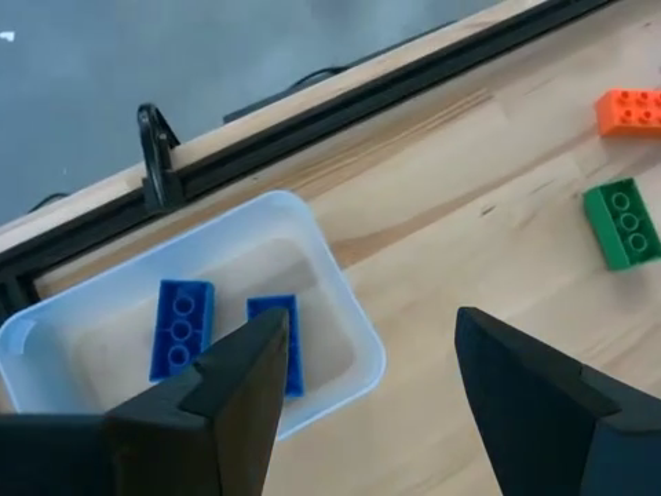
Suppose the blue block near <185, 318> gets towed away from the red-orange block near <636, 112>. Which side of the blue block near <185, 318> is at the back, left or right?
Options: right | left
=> right
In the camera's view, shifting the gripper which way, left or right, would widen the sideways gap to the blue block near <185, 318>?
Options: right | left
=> right
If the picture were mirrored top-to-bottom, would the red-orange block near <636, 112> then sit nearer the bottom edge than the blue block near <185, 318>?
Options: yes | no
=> yes
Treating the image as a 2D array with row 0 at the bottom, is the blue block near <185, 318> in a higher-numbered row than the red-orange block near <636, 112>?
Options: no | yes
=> no
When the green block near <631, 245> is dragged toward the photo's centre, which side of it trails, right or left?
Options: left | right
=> right
